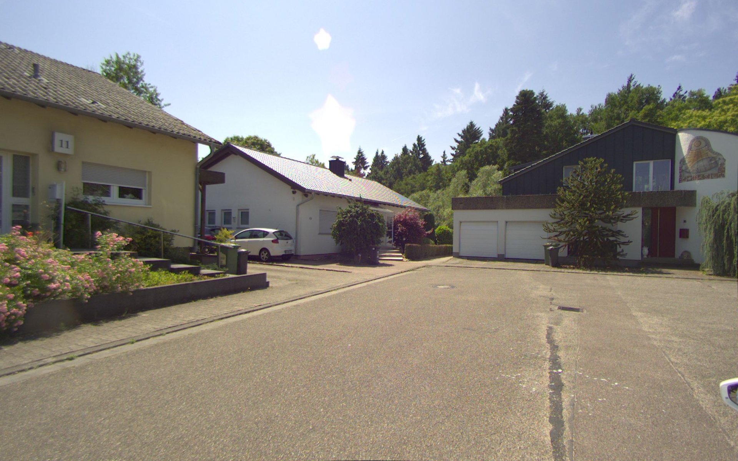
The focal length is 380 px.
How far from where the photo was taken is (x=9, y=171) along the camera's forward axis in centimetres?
852

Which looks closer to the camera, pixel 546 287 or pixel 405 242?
pixel 546 287

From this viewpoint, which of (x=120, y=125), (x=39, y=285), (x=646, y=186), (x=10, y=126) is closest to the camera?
(x=39, y=285)

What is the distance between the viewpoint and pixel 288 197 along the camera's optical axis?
20.5m

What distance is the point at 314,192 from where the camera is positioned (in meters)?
21.2

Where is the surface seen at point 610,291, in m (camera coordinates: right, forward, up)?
(6.40, 10.12, -1.51)

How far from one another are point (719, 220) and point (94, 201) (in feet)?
68.7

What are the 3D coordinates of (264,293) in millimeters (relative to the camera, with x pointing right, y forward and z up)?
(-2466, 8673, -1319)

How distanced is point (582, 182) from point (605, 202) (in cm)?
228

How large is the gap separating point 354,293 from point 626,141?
19.1 meters

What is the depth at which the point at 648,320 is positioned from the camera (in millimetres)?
6953

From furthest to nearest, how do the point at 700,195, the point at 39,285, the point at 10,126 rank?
the point at 700,195, the point at 10,126, the point at 39,285

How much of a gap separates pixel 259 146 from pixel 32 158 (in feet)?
218

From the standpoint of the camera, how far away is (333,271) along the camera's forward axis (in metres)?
14.1

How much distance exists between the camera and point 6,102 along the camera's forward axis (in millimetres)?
8065

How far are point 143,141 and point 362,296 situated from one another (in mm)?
7504

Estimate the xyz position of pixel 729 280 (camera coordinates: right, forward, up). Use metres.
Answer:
(11.86, 12.56, -1.50)

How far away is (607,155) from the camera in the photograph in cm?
2089

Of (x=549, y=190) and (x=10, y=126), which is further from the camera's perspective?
(x=549, y=190)

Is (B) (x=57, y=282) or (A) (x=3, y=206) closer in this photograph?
(B) (x=57, y=282)

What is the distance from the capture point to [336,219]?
18792 mm

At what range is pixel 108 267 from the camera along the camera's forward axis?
6415 mm

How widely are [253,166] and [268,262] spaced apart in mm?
7305
